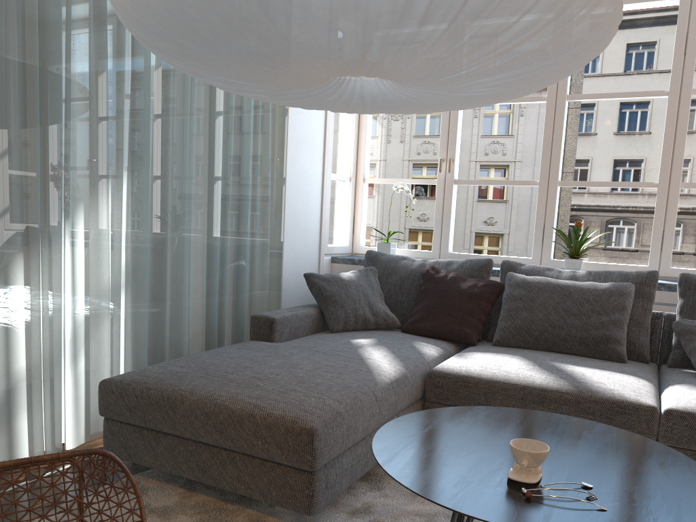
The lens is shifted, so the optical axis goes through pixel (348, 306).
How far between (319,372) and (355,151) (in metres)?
2.45

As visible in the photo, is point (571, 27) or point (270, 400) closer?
point (571, 27)

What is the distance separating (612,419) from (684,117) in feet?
6.89

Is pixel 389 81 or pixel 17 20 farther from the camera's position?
pixel 17 20

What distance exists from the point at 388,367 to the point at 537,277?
1.15 metres

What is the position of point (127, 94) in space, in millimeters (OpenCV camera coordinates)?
(-922, -884, 2514)

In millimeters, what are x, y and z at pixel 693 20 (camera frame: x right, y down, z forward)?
(1968, -1629, 3422)

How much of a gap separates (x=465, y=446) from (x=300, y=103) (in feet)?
4.22

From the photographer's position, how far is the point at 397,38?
1404mm

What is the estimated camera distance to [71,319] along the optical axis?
2386 millimetres

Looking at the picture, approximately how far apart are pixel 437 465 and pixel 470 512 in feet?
0.78

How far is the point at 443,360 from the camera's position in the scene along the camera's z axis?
305 centimetres

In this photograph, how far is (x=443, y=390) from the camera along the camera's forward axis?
8.86 feet

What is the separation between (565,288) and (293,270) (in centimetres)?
164

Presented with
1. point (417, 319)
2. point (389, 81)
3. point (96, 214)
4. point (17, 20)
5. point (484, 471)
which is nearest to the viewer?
point (484, 471)

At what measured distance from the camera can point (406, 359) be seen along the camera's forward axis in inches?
110

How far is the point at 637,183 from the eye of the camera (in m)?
3.64

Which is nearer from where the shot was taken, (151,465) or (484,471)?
(484,471)

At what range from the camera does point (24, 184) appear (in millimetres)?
2150

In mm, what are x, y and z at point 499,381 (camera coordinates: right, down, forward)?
(656, 327, 2606)

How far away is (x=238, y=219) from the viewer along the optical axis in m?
3.27

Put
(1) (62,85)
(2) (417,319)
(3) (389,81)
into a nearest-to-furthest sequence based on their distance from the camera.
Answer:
(3) (389,81)
(1) (62,85)
(2) (417,319)

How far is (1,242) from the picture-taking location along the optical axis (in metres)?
2.10
